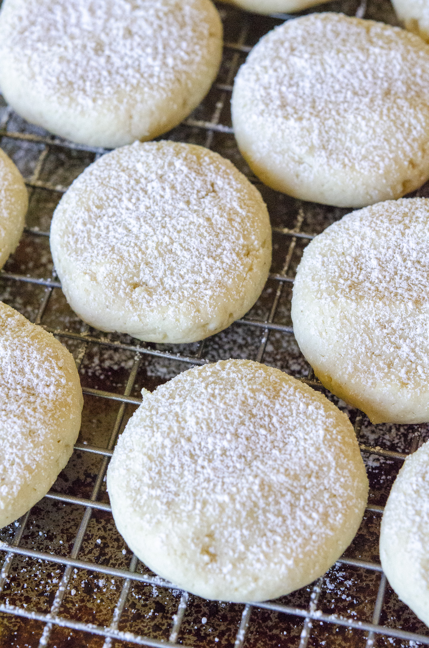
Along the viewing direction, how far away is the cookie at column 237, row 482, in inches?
8.3 in.
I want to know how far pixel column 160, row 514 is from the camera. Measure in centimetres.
20.8 cm.
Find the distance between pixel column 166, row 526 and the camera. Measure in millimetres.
206 mm.
